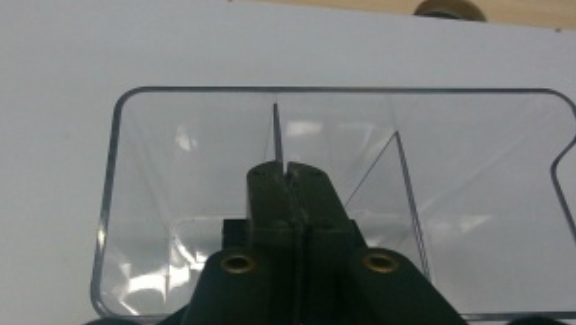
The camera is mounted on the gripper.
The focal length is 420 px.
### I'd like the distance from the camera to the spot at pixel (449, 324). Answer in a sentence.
The spot at pixel (449, 324) sits about 0.060 meters away.

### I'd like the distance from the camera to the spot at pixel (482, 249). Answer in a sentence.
The spot at pixel (482, 249) sits about 0.224 meters away.

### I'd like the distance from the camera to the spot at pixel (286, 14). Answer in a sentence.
The spot at pixel (286, 14) sits about 0.267 meters away.

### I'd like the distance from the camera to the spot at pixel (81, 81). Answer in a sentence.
The spot at pixel (81, 81) sits about 0.248 meters away.

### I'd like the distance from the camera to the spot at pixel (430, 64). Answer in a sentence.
The spot at pixel (430, 64) sits about 0.257 meters away.

